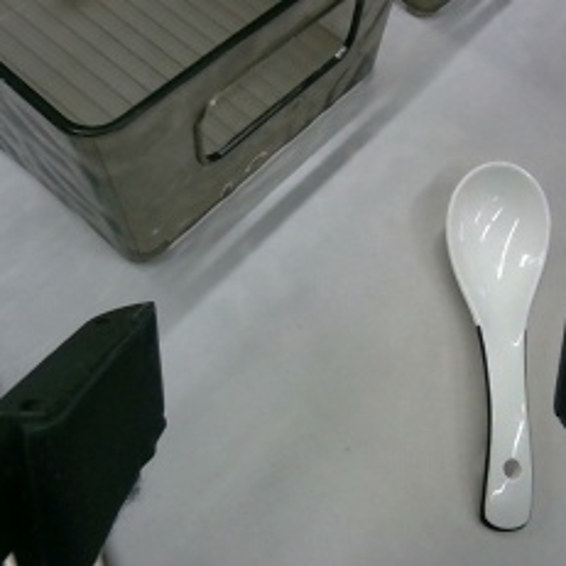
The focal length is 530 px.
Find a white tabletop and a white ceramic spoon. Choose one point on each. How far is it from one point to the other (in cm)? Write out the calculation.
White tabletop: pixel (314, 403), depth ≈ 18.8 cm
White ceramic spoon: pixel (501, 322), depth ≈ 19.6 cm
Gap across the image ≈ 7.4 cm
Depth gap = 19.6 - 18.8 = 0.8 cm
Straight-line distance = √(gap across the image² + depth gap²) = √(7.4² + 0.8²) = 7.4 cm
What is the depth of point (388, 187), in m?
0.227
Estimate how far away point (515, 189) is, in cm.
20.9
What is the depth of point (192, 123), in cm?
15.9
